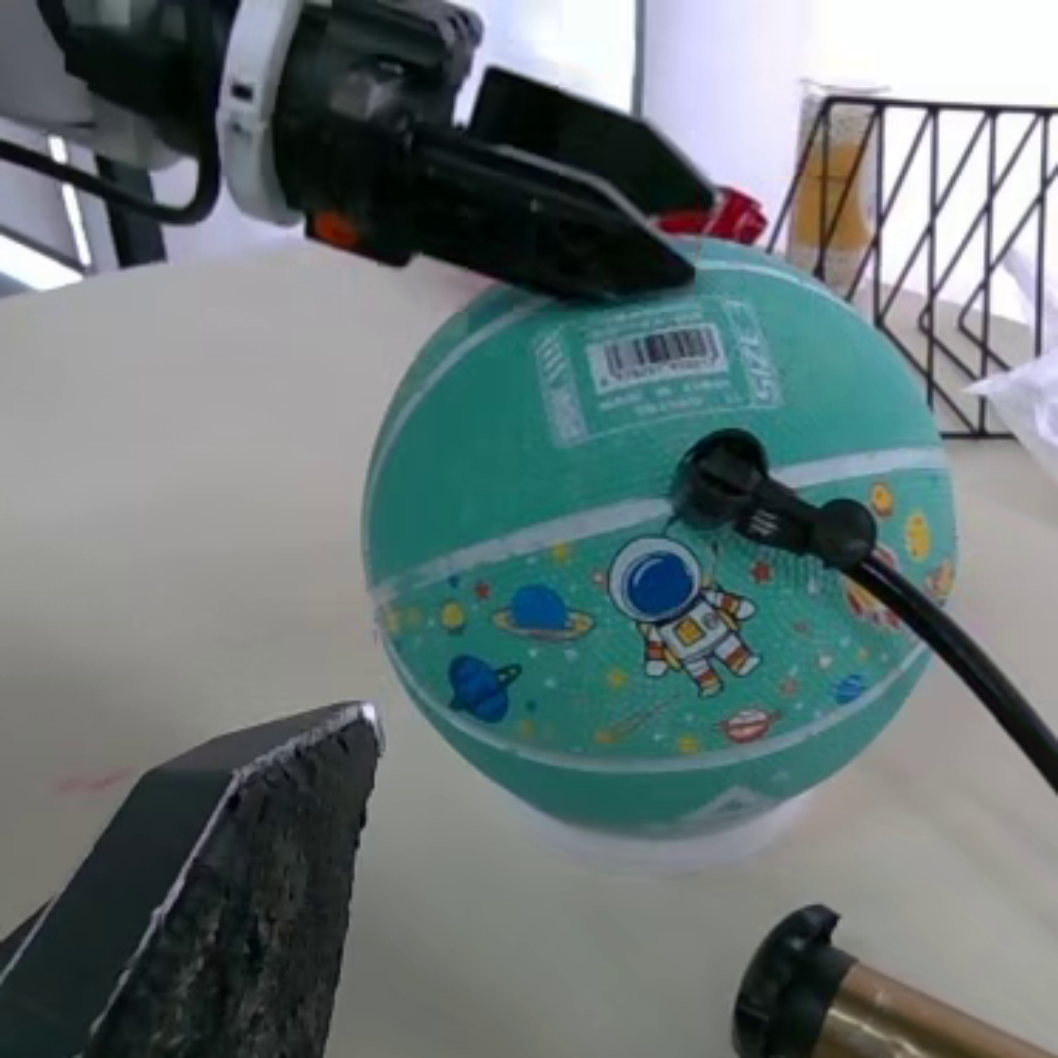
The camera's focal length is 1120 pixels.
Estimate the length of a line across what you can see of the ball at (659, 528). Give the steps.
Physical size ≈ 13.5 cm
Edge pixels: (610, 307), (725, 822)
Apparent size = √((725 - 610)² + (822 - 307)²) = 528 px
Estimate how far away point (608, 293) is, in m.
0.259
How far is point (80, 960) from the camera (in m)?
0.061
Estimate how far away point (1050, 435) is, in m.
0.530
